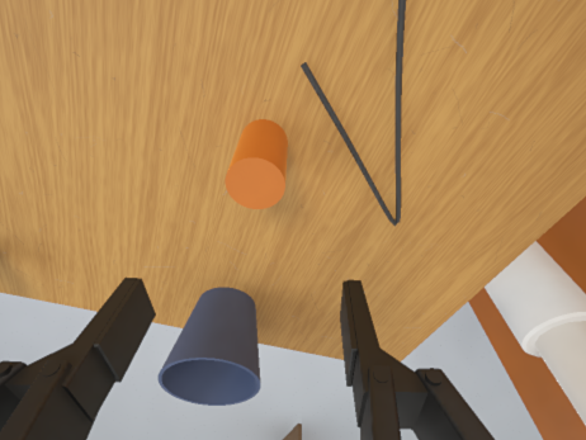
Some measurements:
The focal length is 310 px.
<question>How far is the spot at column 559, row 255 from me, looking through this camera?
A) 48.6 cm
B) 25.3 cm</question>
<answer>A)</answer>
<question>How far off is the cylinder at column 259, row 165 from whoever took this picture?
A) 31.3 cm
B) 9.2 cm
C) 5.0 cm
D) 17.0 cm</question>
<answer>D)</answer>
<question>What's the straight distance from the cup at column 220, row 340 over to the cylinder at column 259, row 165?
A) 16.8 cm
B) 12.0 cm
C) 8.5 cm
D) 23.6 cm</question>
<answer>A)</answer>
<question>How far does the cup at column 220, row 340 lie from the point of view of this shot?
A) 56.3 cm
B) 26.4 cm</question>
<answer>B)</answer>
